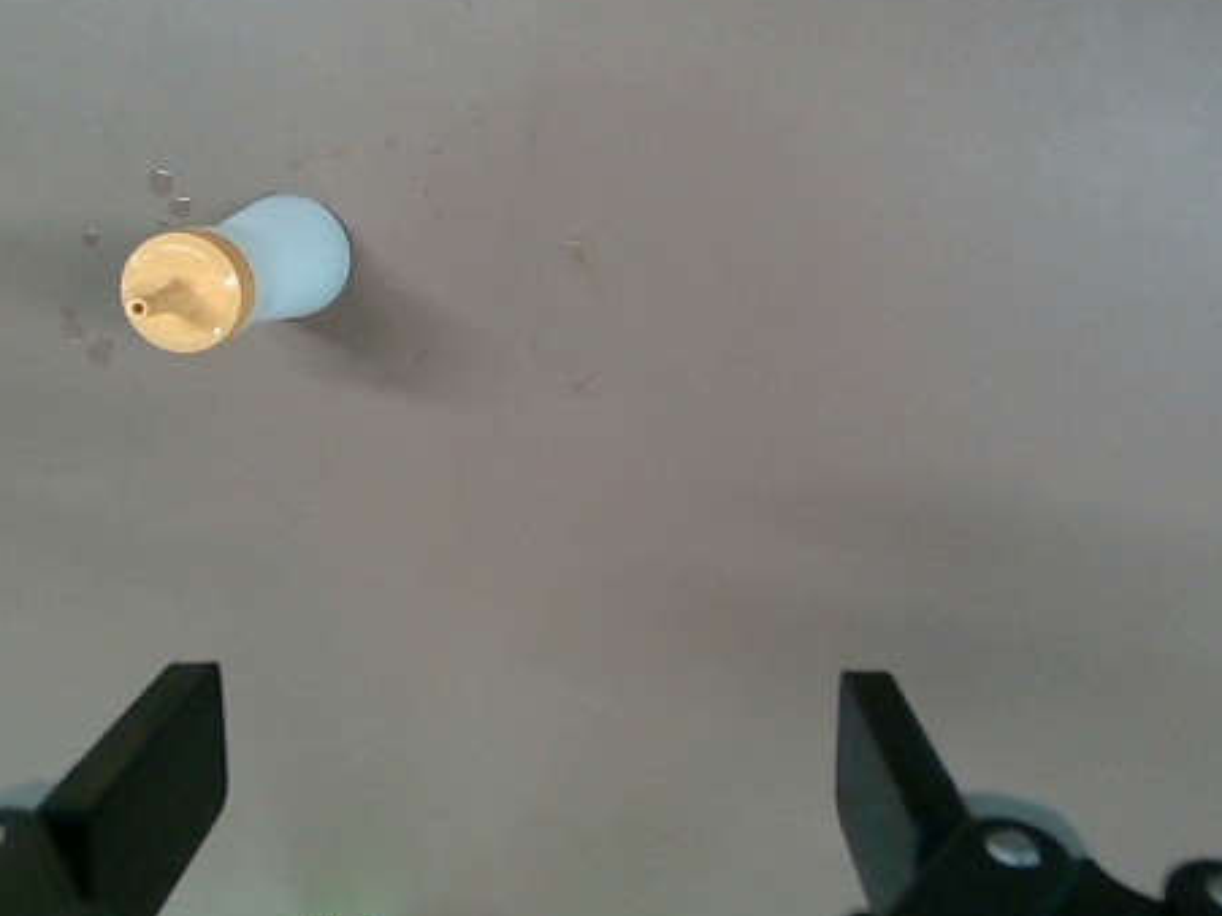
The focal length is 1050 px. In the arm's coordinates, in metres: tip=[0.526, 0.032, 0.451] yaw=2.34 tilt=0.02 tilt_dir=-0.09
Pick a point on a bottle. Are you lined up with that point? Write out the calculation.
Bottle: pixel (237, 275)
Going straight down, the gripper lands at: (592, 314)
Error right in the picture ~ -0.151 m
Error up in the picture ~ 0.040 m
Picture right, in the arm's axes = (cos(yaw), sin(yaw)) = (cos(2.34), sin(2.34)) = (-0.696, 0.718)
Picture up, in the arm's axes = (-sin(yaw), cos(yaw)) = (-0.718, -0.696)
Move = error right * picture right + error up * picture up = -0.151 * (-0.696, 0.718) + 0.040 * (-0.718, -0.696) = (0.076, -0.136) m
Target = tip + move = (0.526, 0.032) + (0.076, -0.136) = (0.602, -0.104) m
Length of the move = sqrt(0.076**2 + (-0.136)**2) = 0.156 m
Lined up (within 0.02 m)? 0.156 >= 0.02, so no
